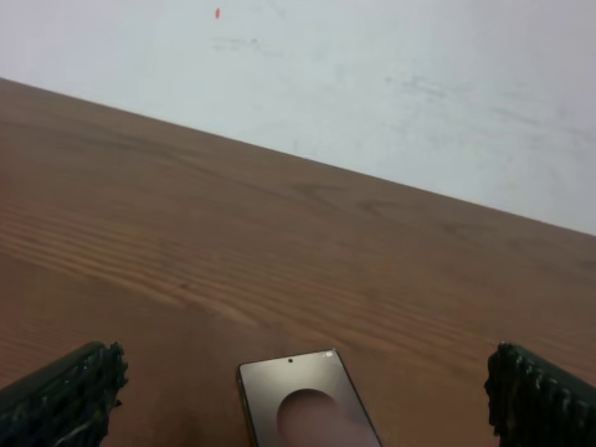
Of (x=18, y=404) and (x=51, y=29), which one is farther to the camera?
(x=51, y=29)

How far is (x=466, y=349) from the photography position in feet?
1.151

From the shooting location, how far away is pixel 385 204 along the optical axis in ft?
1.815

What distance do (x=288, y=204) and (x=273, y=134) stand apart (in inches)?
6.45

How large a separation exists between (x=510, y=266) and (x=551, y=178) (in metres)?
0.197

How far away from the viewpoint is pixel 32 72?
612 mm

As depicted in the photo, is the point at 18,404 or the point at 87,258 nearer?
the point at 18,404

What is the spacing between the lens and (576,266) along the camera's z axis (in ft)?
1.724

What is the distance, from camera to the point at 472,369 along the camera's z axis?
0.333 m

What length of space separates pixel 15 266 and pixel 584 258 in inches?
26.17

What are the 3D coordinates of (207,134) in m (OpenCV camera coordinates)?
(-0.136, -0.135, 0.615)

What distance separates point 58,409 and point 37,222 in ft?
1.133

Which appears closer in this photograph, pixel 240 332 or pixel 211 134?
pixel 240 332

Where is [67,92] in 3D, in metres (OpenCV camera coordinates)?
(-0.352, -0.201, 0.621)

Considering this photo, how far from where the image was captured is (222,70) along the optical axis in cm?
57.4

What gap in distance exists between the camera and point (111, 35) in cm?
56.9

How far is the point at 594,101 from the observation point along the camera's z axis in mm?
531
